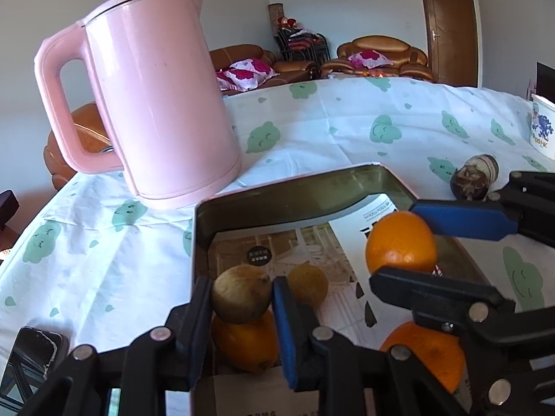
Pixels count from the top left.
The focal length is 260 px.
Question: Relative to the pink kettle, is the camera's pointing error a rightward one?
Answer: yes

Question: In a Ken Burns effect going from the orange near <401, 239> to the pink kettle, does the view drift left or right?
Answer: left

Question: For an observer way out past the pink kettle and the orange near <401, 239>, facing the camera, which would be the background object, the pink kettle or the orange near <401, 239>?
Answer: the orange

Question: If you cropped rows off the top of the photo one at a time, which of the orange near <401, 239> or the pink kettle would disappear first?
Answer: the pink kettle

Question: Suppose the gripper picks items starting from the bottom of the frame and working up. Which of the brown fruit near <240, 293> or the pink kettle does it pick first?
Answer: the brown fruit

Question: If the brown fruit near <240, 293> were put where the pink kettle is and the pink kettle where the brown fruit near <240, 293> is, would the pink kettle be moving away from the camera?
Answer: no

